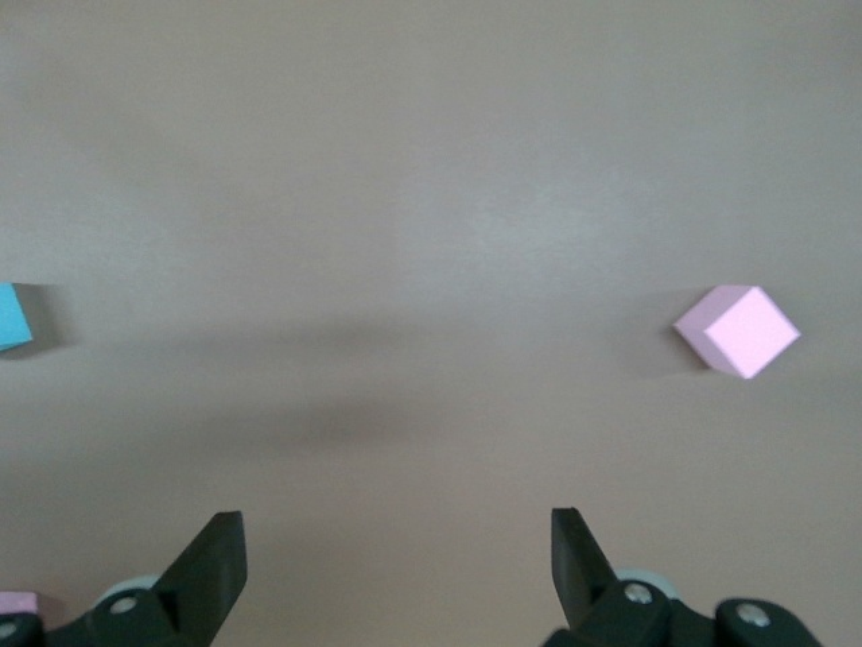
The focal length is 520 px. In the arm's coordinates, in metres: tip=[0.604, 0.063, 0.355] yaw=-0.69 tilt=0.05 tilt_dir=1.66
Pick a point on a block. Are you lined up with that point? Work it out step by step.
Block: at (734, 326)
Spot straight below the gripper: (433, 356)
Gap right in the picture ≈ 0.267 m
Gap up in the picture ≈ 0.032 m
Picture right, in the arm's axes = (cos(yaw), sin(yaw)) = (cos(-0.69), sin(-0.69)) = (0.771, -0.637)
Picture up, in the arm's axes = (-sin(yaw), cos(yaw)) = (0.637, 0.771)
Move = gap right × picture right + gap up × picture up = 0.267 × (0.771, -0.637) + 0.032 × (0.637, 0.771) = (0.226, -0.145) m
New position = tip + move = (0.604, 0.063) + (0.226, -0.145) = (0.830, -0.082) m
Length of the move = √(0.226² + (-0.145)²) = 0.269 m
Lined up (within 0.02 m)? 0.269 ≥ 0.02, so no
